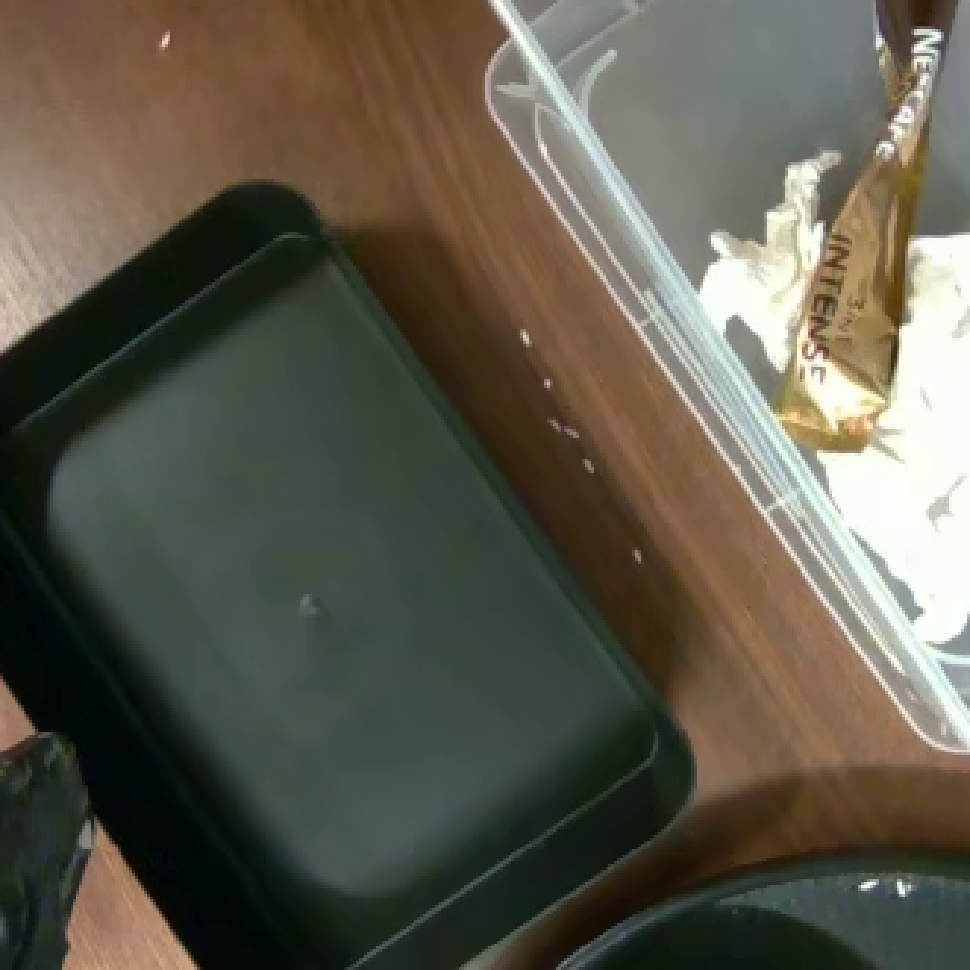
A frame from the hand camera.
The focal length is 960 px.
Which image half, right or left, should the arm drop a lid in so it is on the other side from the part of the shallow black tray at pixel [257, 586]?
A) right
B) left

A

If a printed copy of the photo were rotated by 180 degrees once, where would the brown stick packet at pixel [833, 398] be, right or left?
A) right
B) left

B

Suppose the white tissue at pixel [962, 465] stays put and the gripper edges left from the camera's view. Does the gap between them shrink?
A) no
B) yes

A

